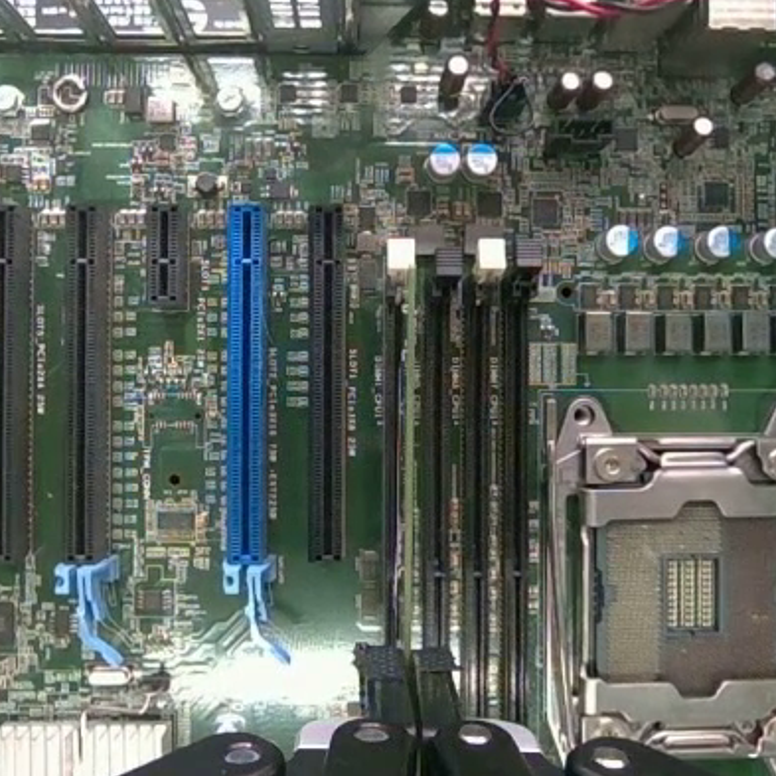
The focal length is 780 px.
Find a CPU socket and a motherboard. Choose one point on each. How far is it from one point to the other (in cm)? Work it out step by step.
CPU socket: pixel (696, 624), depth ≈ 20.4 cm
Motherboard: pixel (301, 362), depth ≈ 20.6 cm
Difference in the image plane ≈ 12.5 cm
Depth difference = 20.6 - 20.4 = 0.2 cm
Total distance = √(difference in the image plane² + depth difference²) = √(12.5² + 0.2²) = 12.5 cm
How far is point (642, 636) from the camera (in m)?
0.203
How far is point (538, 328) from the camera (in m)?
0.207
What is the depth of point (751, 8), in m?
0.180
